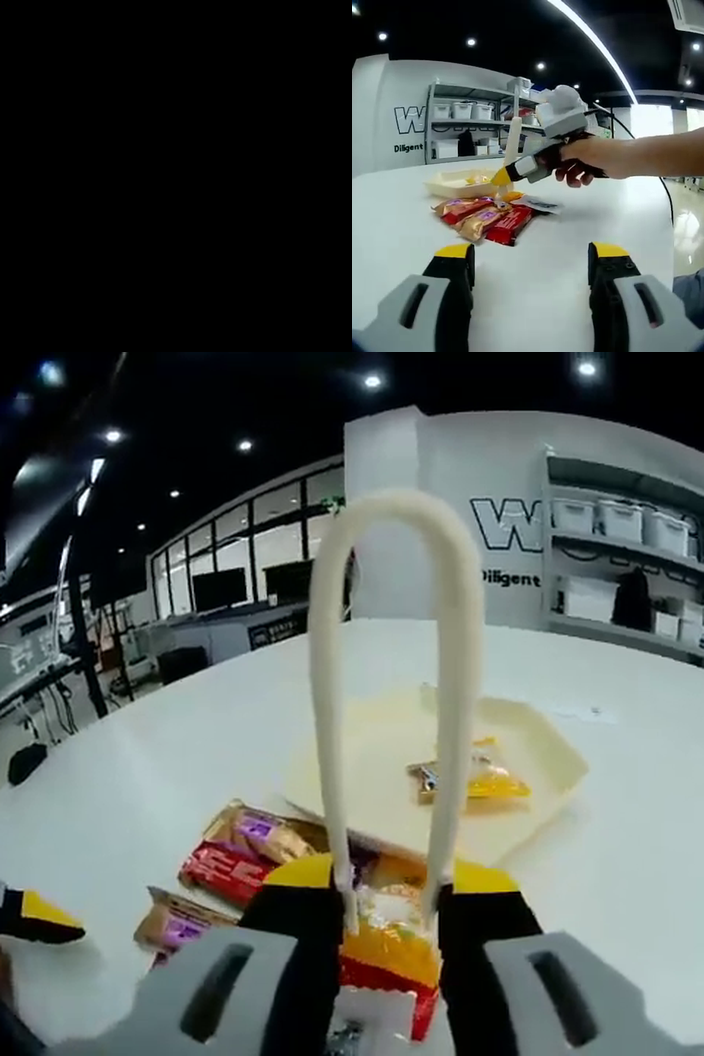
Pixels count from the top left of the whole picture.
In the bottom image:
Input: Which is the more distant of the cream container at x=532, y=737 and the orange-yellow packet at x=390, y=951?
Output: cream container
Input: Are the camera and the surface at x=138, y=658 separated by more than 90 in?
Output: yes
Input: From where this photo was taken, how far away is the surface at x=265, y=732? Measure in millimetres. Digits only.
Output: 328
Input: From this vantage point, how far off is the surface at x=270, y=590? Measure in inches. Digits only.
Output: 134.3
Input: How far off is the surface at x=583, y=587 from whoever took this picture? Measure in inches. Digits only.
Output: 57.8
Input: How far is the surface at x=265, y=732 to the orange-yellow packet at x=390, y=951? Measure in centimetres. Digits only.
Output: 26.8
